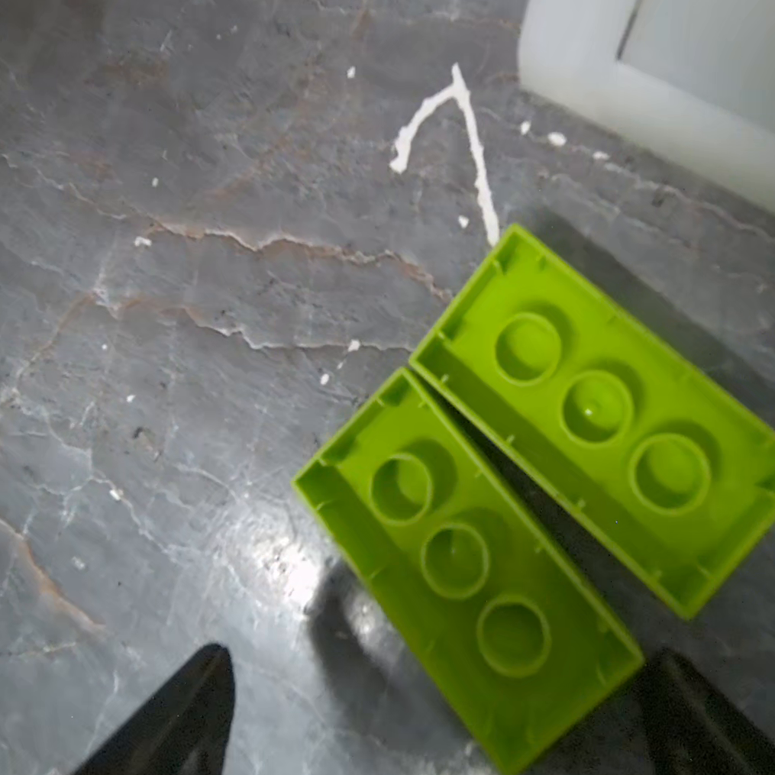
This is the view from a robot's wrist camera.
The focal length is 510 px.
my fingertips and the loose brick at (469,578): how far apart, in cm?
1.6 cm, roughly.
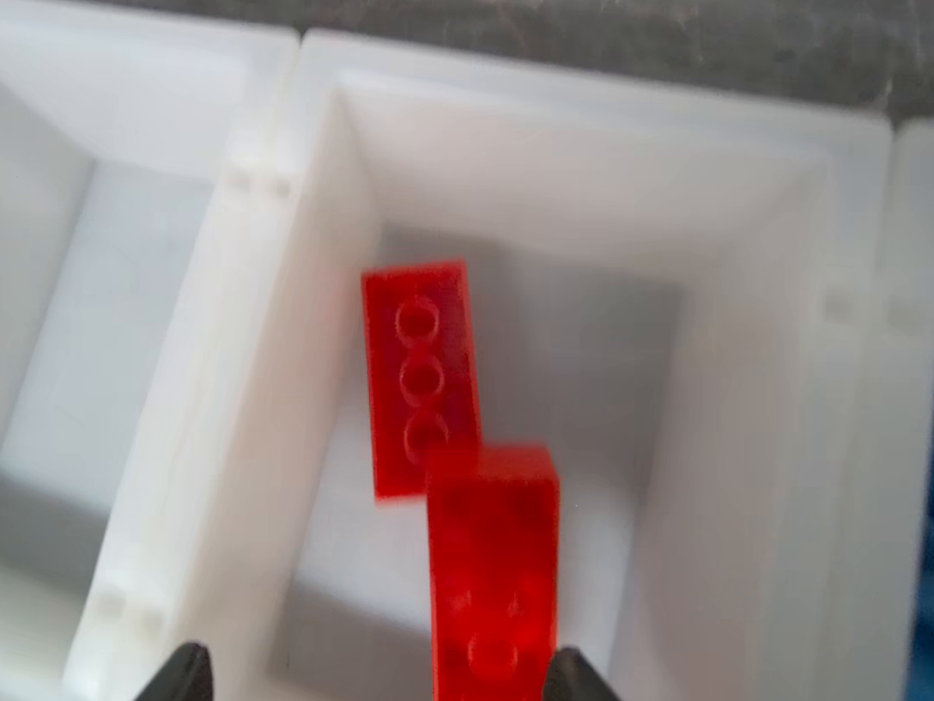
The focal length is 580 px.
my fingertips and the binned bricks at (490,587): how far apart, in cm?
5.1 cm, roughly.
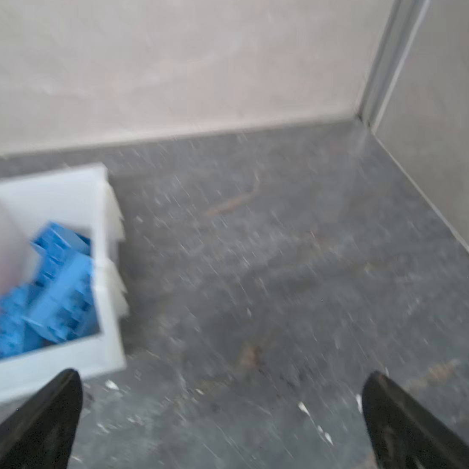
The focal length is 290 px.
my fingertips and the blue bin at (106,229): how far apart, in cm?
19.1 cm, roughly.
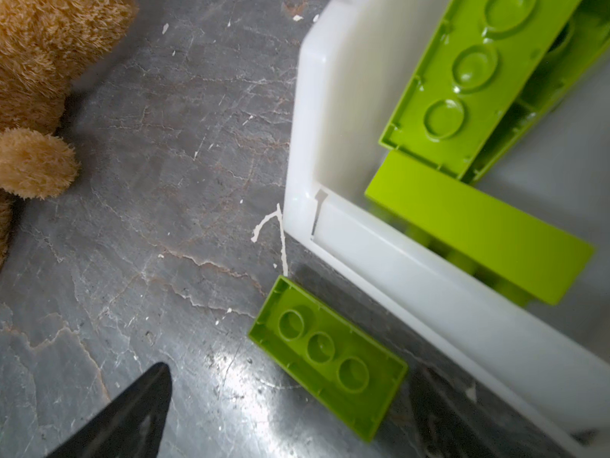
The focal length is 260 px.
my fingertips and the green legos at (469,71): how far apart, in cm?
11.7 cm, roughly.
